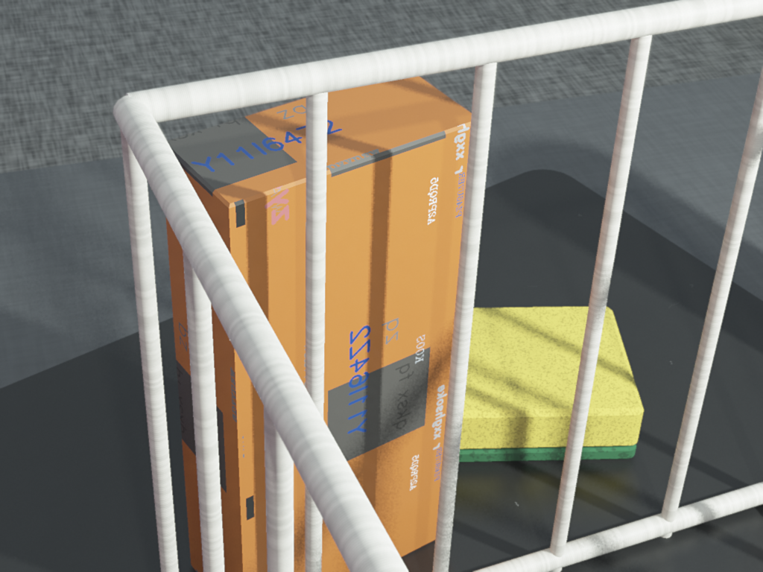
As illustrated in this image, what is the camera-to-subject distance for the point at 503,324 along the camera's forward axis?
1.826 feet

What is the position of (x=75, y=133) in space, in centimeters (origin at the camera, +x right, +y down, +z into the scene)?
(-46.1, -23.0, 208.9)

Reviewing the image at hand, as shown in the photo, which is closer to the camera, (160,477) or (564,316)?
(160,477)

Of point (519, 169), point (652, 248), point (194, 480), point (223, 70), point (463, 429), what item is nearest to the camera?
point (194, 480)

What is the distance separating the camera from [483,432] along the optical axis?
0.52 meters

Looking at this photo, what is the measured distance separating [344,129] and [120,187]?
0.31m

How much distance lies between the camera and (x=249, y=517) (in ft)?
1.40

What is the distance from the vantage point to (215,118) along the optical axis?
7.014 ft

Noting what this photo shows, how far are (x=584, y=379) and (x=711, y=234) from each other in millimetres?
249

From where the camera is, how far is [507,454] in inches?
20.77

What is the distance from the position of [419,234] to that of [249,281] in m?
0.06

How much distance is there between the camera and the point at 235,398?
39.6 cm

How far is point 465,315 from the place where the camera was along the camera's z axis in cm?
39.4

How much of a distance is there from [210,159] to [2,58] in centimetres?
200.8

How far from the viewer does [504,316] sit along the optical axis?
1.838 ft

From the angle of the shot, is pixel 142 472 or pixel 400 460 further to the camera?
pixel 142 472

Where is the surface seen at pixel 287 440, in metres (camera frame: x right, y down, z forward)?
(-0.016, 0.026, 0.230)
